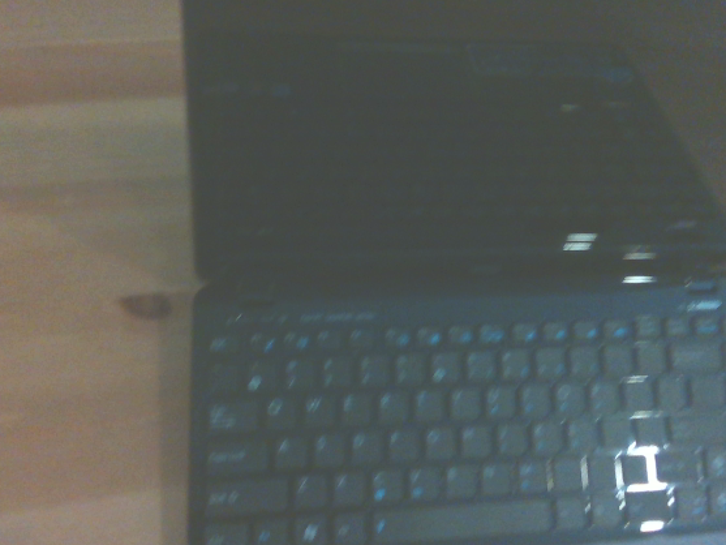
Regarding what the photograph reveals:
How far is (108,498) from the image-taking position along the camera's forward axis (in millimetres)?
367

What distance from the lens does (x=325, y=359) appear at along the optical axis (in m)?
0.387

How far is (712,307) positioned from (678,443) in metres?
0.078

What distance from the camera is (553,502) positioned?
37.9cm

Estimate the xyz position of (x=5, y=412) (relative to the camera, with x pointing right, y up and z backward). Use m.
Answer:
(-0.168, -0.066, -0.371)

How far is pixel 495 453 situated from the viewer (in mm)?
383

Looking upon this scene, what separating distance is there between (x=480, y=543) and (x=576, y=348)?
0.108m

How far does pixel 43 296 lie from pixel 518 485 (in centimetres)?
24.8

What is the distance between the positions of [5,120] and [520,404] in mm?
301

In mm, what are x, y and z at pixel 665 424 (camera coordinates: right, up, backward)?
(150, -76, -398)

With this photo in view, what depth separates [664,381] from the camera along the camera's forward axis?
15.97 inches

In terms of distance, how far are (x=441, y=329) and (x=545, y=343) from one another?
0.053 meters

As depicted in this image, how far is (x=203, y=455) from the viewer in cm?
36.5

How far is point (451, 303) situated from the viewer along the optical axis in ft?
1.323

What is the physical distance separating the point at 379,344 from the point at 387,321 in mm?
13

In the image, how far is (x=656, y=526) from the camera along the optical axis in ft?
1.252

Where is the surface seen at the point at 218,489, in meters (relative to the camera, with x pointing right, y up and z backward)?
(-0.066, -0.099, -0.360)

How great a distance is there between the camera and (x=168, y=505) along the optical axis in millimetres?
370
